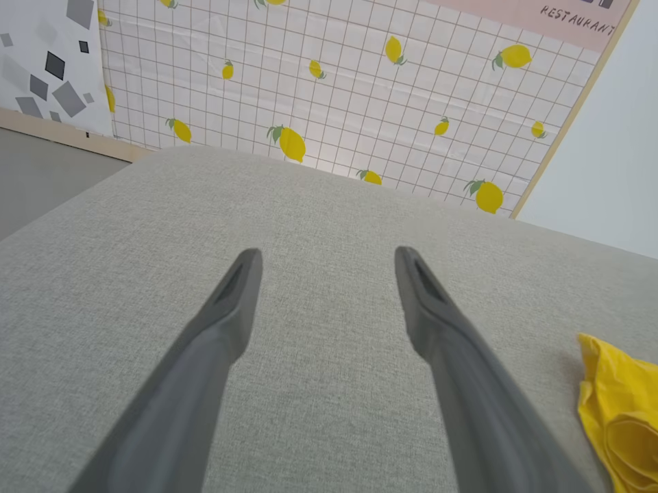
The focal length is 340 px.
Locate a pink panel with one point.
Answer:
(515,7)

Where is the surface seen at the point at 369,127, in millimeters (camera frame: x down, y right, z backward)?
(-329, 111, -907)

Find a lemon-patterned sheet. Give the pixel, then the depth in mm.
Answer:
[323,90], 864 mm

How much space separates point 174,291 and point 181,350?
0.184 metres

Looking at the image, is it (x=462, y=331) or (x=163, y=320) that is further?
(x=163, y=320)

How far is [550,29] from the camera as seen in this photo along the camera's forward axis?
738 mm

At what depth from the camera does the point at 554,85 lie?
2.627ft

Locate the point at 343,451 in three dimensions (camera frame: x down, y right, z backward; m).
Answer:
(0.109, 0.008, -0.179)

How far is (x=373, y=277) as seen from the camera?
0.937ft

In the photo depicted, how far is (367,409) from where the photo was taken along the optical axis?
198mm

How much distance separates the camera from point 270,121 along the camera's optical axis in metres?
0.930

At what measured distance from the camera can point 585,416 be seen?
0.217m

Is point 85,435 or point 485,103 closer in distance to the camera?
point 85,435

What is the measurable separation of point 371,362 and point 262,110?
2.813 feet

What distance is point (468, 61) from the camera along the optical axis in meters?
0.792

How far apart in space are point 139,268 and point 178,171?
0.584 feet

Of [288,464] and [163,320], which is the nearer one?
[288,464]

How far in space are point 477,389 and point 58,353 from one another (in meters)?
0.226

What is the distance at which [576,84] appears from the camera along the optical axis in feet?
2.606
